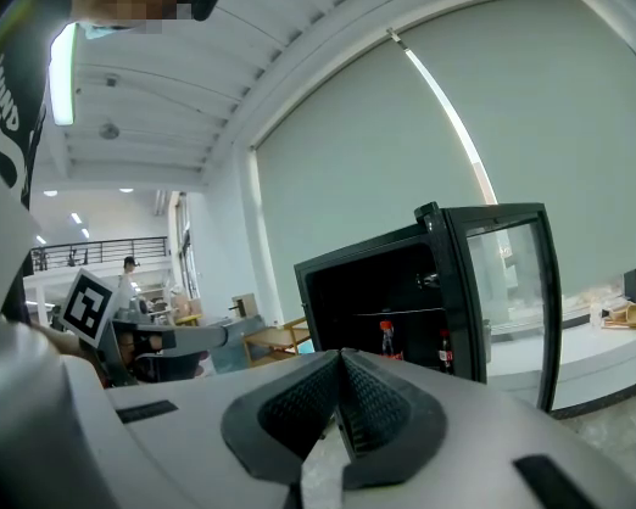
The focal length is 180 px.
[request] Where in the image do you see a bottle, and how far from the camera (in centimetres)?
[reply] (385,340), 44 centimeters
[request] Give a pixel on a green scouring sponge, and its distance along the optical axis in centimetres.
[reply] The camera can't see the green scouring sponge from here.
